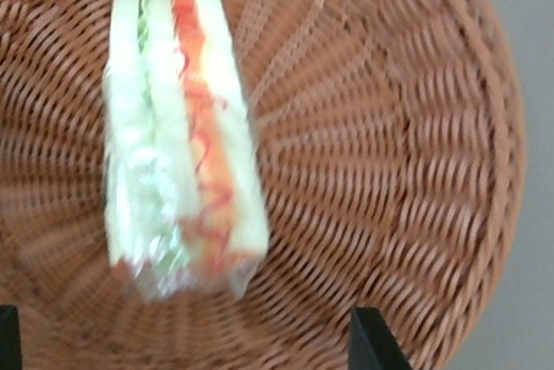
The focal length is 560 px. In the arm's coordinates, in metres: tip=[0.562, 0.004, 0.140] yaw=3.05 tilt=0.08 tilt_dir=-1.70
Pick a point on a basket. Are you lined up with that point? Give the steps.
Basket: pixel (414, 71)
Spot straight below the gripper: (192, 294)
Error right in the picture ≈ 0.104 m
Error up in the picture ≈ 0.074 m
Picture right, in the arm's axes = (cos(yaw), sin(yaw)) = (cos(3.05), sin(3.05)) = (-0.996, 0.091)
Picture up, in the arm's axes = (-sin(yaw), cos(yaw)) = (-0.091, -0.996)
Move = error right × picture right + error up × picture up = 0.104 × (-0.996, 0.091) + 0.074 × (-0.091, -0.996) = (-0.110, -0.064) m
Goal = tip + move = (0.562, 0.004) + (-0.110, -0.064) = (0.452, -0.060) m
Distance to move = √((-0.110)² + (-0.064)²) = 0.127 m
Lined up (within 0.02 m)? 0.127 ≥ 0.02, so no
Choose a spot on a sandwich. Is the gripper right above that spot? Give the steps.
Sandwich: pixel (181, 143)
Spot straight below the gripper: (192, 294)
Error right in the picture ≈ -0.003 m
Error up in the picture ≈ 0.047 m
Picture right, in the arm's axes = (cos(yaw), sin(yaw)) = (cos(3.05), sin(3.05)) = (-0.996, 0.091)
Picture up, in the arm's axes = (-sin(yaw), cos(yaw)) = (-0.091, -0.996)
Move = error right × picture right + error up × picture up = -0.003 × (-0.996, 0.091) + 0.047 × (-0.091, -0.996) = (-0.001, -0.047) m
Goal = tip + move = (0.562, 0.004) + (-0.001, -0.047) = (0.561, -0.043) m
Distance to move = √((-0.001)² + (-0.047)²) = 0.047 m
Lined up (within 0.02 m)? 0.047 ≥ 0.02, so no
